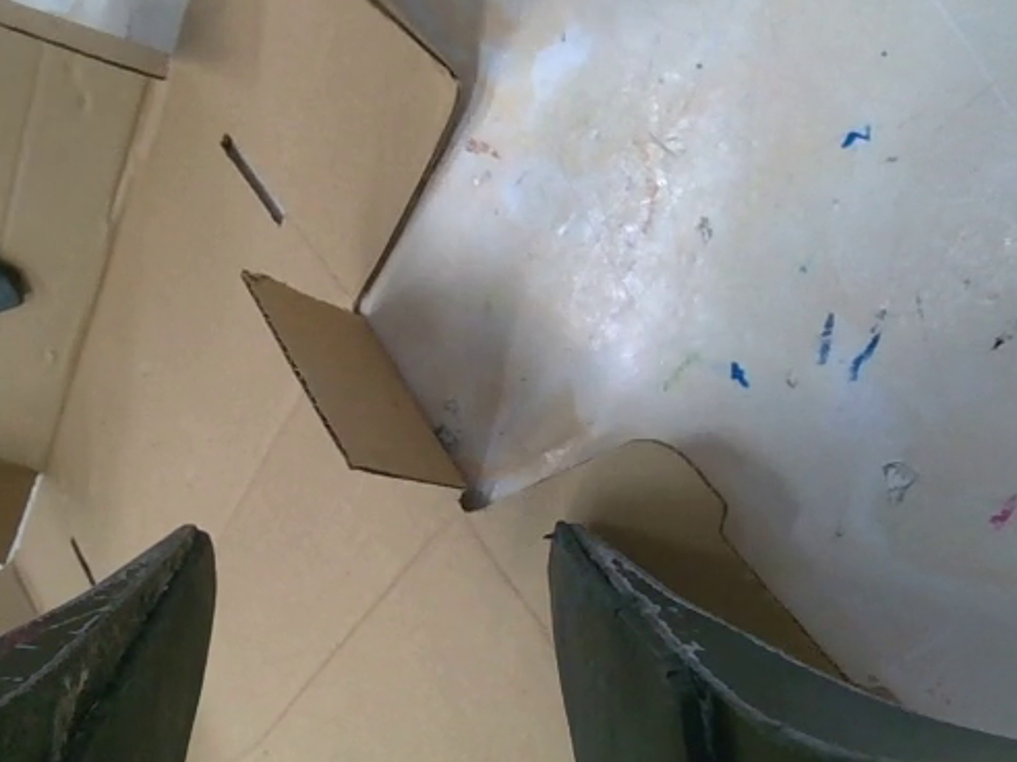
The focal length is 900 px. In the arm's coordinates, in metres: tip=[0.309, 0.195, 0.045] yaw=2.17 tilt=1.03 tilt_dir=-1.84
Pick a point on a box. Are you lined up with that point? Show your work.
Box: at (187, 185)
Going straight down, the gripper lands at: (500, 512)
Offset right in the picture ~ -0.104 m
Offset up in the picture ~ 0.067 m
Picture right, in the arm's axes = (cos(yaw), sin(yaw)) = (cos(2.17), sin(2.17)) = (-0.564, 0.826)
Picture up, in the arm's axes = (-sin(yaw), cos(yaw)) = (-0.826, -0.564)
Move = offset right * picture right + offset up * picture up = -0.104 * (-0.564, 0.826) + 0.067 * (-0.826, -0.564) = (0.003, -0.124) m
New position = tip + move = (0.309, 0.195) + (0.003, -0.124) = (0.312, 0.071) m
Distance to move = sqrt(0.003**2 + (-0.124)**2) = 0.124 m
Lined up (within 0.02 m)? 0.124 >= 0.02, so no
